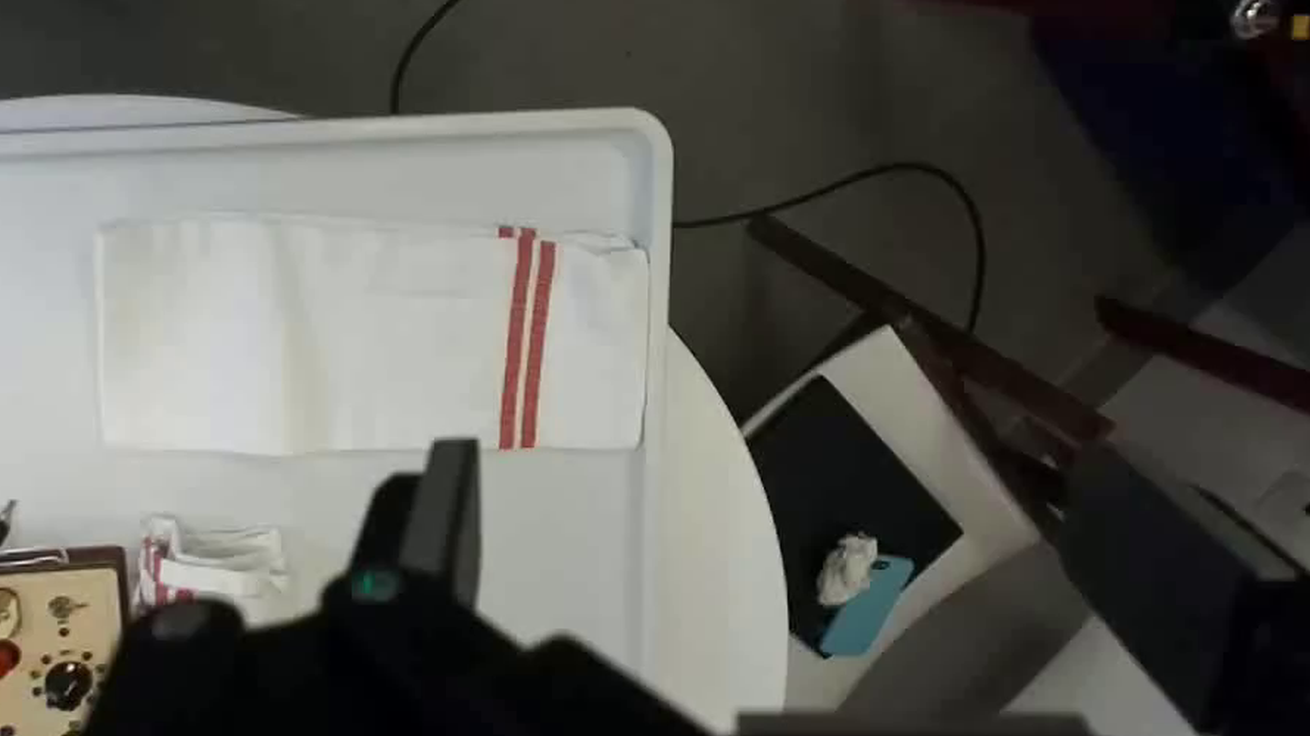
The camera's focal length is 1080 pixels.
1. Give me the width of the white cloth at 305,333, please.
about 14 cm
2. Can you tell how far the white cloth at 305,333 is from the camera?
about 66 cm
